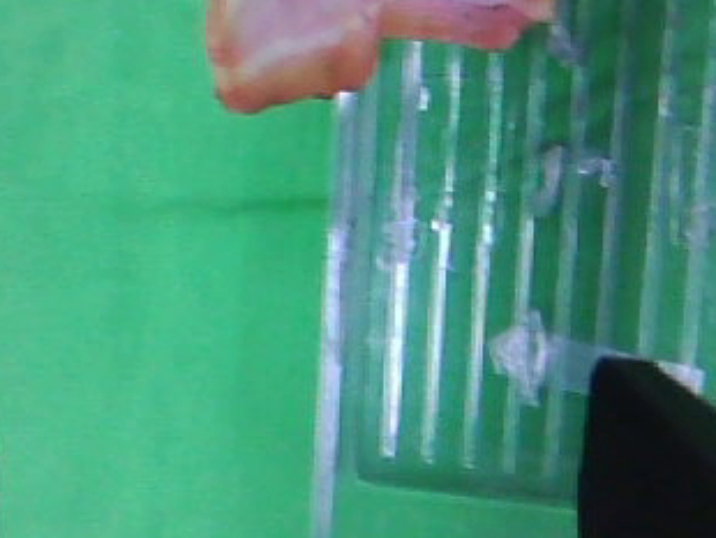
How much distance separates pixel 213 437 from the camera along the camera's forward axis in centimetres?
32.6

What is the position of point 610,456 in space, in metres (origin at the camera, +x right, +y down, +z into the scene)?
(0.024, 0.018, 0.116)

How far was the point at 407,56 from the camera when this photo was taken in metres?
0.300

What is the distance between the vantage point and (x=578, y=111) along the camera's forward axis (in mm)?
302

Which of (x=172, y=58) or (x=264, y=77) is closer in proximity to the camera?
(x=264, y=77)

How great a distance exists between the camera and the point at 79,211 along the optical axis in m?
0.313

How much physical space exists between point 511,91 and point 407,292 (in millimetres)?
61

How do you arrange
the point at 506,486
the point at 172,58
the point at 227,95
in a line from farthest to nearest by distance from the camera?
1. the point at 506,486
2. the point at 172,58
3. the point at 227,95

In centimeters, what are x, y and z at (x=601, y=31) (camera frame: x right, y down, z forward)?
(6.3, -6.2, 29.7)

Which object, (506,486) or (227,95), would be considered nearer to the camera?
(227,95)

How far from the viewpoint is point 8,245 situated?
0.316 metres

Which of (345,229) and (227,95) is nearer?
(227,95)

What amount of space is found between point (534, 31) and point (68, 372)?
16.0cm

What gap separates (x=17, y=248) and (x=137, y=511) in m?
0.083

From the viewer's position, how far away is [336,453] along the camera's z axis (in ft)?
1.065

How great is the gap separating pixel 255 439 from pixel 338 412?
0.082 feet

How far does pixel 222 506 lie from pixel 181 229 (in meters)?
0.080

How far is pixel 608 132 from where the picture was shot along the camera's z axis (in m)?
0.303

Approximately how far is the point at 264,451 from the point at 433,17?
0.129 meters

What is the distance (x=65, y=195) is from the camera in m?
0.312

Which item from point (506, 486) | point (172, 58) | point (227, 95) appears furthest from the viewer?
point (506, 486)

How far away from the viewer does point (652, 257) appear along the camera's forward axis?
0.310 m

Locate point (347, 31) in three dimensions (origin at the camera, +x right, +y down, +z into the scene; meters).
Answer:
(-0.002, -0.050, 0.237)
